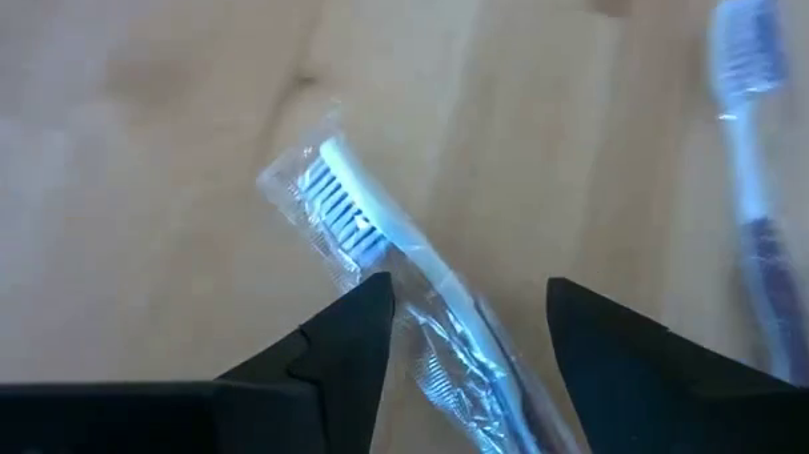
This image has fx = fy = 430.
**Estimate the sideways and vertical offset of the toothbrush at (748, 67) from the gripper's line of sight.
Options: left 8.4 centimetres, then down 5.4 centimetres | right 8.4 centimetres, then up 5.4 centimetres | right 8.4 centimetres, then down 5.4 centimetres | left 8.4 centimetres, then up 5.4 centimetres**
right 8.4 centimetres, then up 5.4 centimetres

**distance camera the toothbrush at (748, 67)
Options: 12.7 centimetres | 5.9 centimetres**
12.7 centimetres

